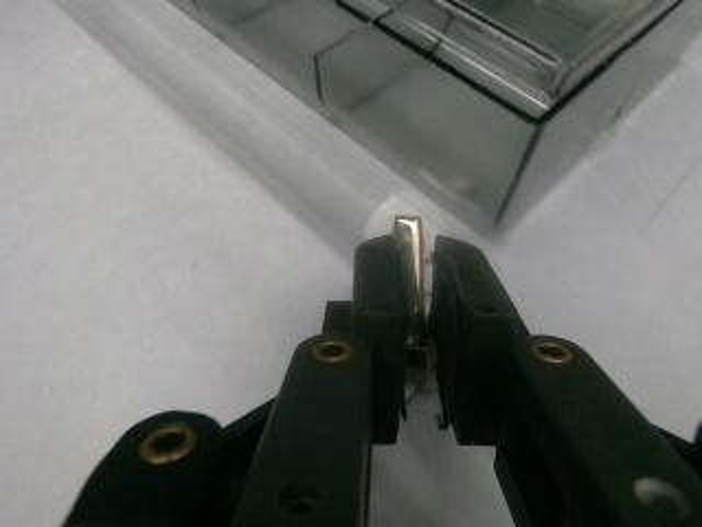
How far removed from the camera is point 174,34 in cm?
16.6

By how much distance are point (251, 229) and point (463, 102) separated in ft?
0.21

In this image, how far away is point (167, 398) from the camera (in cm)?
10.3

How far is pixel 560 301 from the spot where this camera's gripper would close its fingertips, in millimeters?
37

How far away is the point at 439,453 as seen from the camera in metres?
0.10

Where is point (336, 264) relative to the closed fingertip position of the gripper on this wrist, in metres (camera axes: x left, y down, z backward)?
(0.018, -0.008, -0.008)

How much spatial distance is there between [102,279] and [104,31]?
0.328 feet

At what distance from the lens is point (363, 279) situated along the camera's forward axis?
3.39 inches

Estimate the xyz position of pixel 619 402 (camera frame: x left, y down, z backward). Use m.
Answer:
(-0.034, 0.018, -0.059)

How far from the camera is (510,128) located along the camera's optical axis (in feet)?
0.29

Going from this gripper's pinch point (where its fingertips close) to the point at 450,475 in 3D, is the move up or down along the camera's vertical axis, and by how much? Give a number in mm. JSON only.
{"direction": "down", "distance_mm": 34}

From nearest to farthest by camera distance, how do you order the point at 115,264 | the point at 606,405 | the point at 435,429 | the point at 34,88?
1. the point at 606,405
2. the point at 435,429
3. the point at 115,264
4. the point at 34,88

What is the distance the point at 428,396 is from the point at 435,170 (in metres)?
0.06

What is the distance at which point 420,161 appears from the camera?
0.12 metres

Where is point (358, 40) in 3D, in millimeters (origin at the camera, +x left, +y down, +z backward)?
(-2, -49, -104)

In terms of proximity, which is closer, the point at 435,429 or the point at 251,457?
the point at 251,457

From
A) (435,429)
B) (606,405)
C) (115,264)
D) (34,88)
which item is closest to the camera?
(606,405)

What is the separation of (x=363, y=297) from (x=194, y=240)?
0.202 feet

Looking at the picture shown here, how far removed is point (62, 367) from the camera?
0.11m

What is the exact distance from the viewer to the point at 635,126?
144 mm

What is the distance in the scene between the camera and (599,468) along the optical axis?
0.161ft

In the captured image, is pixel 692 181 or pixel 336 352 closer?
pixel 336 352

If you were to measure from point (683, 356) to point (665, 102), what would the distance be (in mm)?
90

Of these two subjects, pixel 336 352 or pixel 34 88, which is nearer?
pixel 336 352

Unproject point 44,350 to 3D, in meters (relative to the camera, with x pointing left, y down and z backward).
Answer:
(0.069, 0.019, -0.110)

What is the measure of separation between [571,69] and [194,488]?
0.292 feet

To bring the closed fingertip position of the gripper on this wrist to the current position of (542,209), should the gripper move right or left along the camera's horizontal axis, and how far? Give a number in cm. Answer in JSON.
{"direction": "right", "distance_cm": 3.8}
